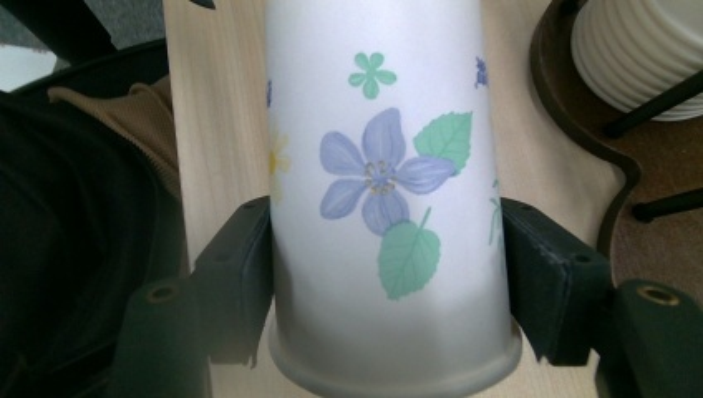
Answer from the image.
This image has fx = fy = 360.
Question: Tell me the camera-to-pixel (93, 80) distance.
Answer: 35.8 cm from the camera.

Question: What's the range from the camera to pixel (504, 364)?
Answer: 6.4 cm, roughly.

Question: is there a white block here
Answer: no

